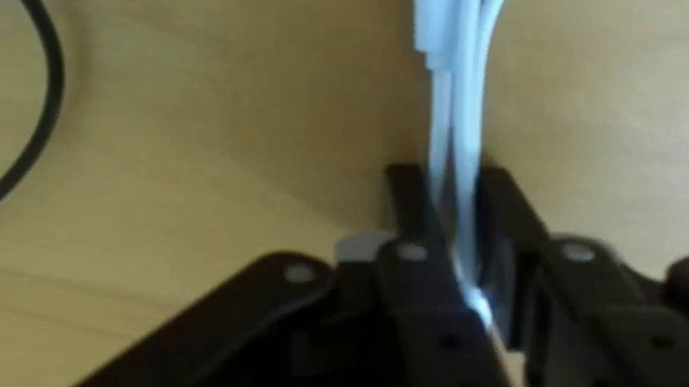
Operator: Give me the range from the camera to the spot at column 407, row 59.
[A] 16.7 cm
[B] 32.0 cm
[C] 118.4 cm
[D] 61.6 cm
Robot: A
Operator: Give me the range from the camera to the spot at column 588, row 96.
[A] 8.0 cm
[B] 1.7 cm
[C] 17.2 cm
[D] 3.7 cm
Robot: C
Operator: Give me the range from the camera to the spot at column 433, row 84.
[A] 16.5 cm
[B] 11.0 cm
[C] 7.3 cm
Robot: A
